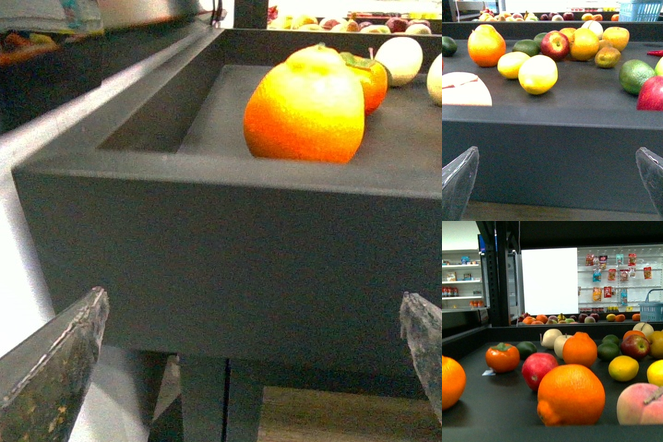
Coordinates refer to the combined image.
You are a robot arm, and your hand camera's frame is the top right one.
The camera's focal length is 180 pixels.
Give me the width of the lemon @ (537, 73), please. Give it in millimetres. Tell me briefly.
The lemon @ (537, 73): about 79mm.

